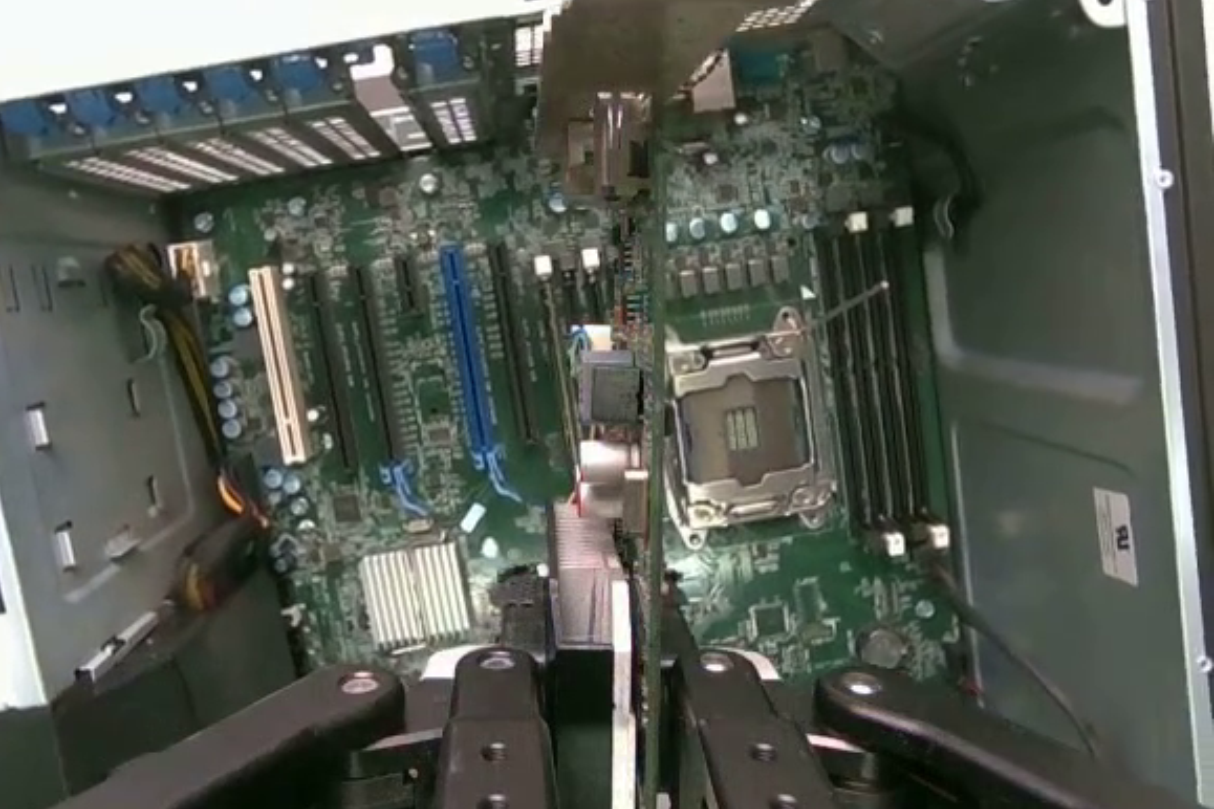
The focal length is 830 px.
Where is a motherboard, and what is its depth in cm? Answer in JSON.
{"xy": [420, 319], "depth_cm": 36.7}
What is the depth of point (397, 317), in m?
0.366
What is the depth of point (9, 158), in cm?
25.4
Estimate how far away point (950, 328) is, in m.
0.362
